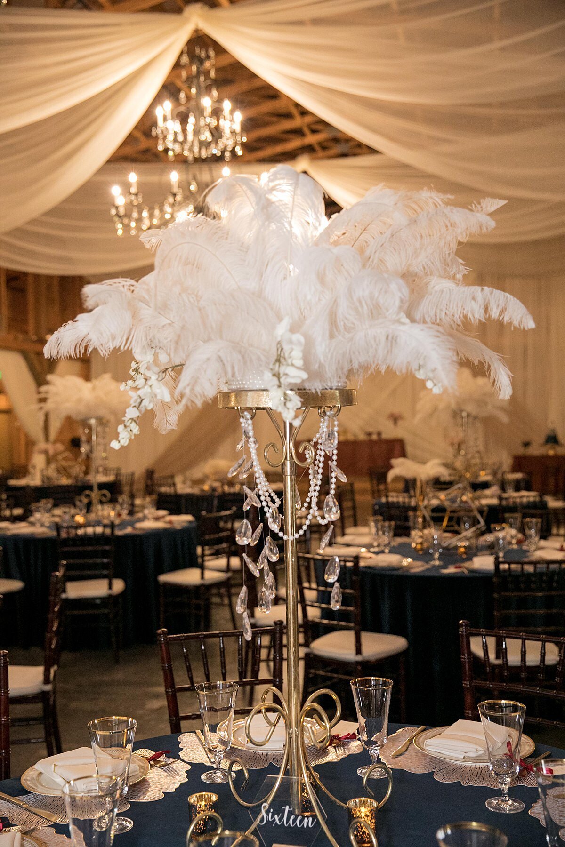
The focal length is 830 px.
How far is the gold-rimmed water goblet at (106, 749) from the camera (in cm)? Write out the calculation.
Edge pixels: (113, 716), (113, 833)
Real span ≈ 23.3 cm
Apparent span = 833 - 716 = 117 px
Distance = focal length × real span / apparent span = 830 × 23.3 / 117 = 165.3 cm
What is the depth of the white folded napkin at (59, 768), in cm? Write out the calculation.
Edge pixels: (36, 769), (92, 750)
Real span ≈ 13.9 cm
Apparent span = √((92 - 36)² + (769 - 750)²) = 59 px
Distance = focal length × real span / apparent span = 830 × 13.9 / 59 = 195.5 cm
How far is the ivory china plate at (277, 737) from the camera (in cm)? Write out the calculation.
Edge pixels: (233, 725), (323, 734)
Real span ≈ 23.3 cm
Apparent span = √((323 - 233)² + (734 - 725)²) = 90 px
Distance = focal length × real span / apparent span = 830 × 23.3 / 90 = 214.9 cm
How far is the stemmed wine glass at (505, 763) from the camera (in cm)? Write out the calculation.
Edge pixels: (501, 699), (501, 812)
Real span ≈ 23.3 cm
Apparent span = 812 - 699 = 113 px
Distance = focal length × real span / apparent span = 830 × 23.3 / 113 = 171.1 cm
